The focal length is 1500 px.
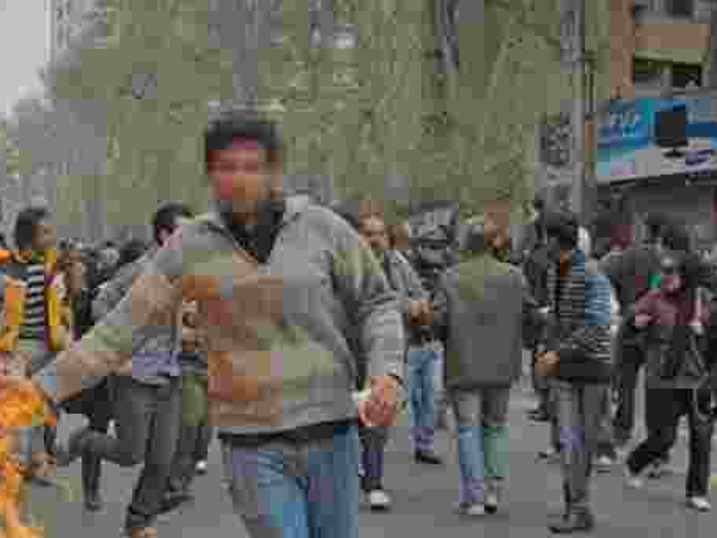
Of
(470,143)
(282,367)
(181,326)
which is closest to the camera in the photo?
(282,367)

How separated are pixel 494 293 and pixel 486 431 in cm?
99

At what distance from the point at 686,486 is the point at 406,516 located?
223cm

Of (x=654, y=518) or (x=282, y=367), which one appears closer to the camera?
(x=282, y=367)

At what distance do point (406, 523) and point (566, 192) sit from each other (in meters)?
29.4

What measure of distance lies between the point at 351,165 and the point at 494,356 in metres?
37.4

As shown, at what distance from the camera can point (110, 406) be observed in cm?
1054

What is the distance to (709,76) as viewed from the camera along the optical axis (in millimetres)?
44145

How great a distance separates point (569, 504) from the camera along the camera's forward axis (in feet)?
32.0

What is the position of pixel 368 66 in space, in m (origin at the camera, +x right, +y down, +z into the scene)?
(0.27, -6.04, 45.84)

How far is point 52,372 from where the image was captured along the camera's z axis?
467 centimetres

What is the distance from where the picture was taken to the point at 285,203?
16.2 ft

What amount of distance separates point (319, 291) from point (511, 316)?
5943 millimetres

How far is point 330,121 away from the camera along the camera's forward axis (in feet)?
166

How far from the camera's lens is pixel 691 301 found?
1095 centimetres

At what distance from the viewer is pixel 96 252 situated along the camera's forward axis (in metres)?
28.0

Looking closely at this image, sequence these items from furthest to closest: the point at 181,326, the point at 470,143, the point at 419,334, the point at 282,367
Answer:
1. the point at 470,143
2. the point at 419,334
3. the point at 181,326
4. the point at 282,367

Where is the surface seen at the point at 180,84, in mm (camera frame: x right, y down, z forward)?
(-7880, -8136, 66353)

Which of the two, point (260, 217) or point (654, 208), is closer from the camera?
point (260, 217)

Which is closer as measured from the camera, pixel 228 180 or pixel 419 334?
pixel 228 180

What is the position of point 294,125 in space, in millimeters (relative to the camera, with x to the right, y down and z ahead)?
(-2317, -5157, 54453)

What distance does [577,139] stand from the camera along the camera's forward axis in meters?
28.3

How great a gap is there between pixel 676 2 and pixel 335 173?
17.7 m
